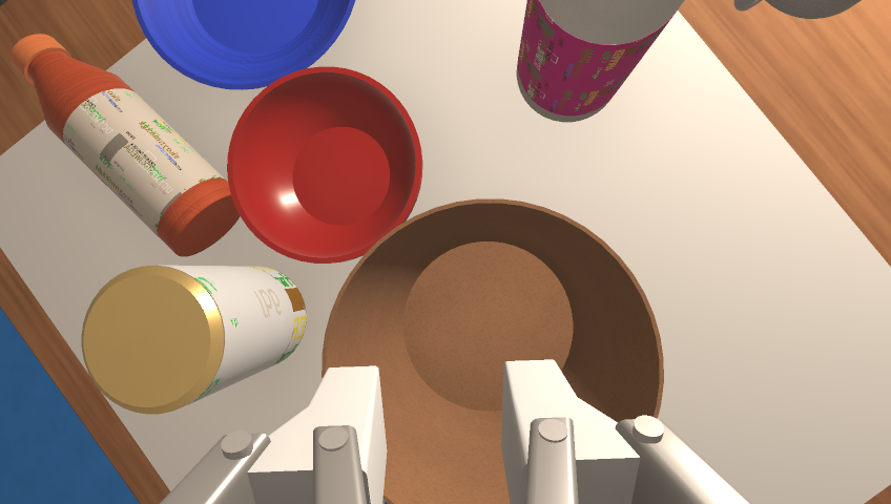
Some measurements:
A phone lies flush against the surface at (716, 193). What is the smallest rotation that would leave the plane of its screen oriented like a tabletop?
0 degrees
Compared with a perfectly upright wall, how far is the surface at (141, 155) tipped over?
72 degrees
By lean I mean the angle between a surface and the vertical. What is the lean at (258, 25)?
90 degrees
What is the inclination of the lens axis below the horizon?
86 degrees
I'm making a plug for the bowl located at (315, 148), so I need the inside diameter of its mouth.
4 in
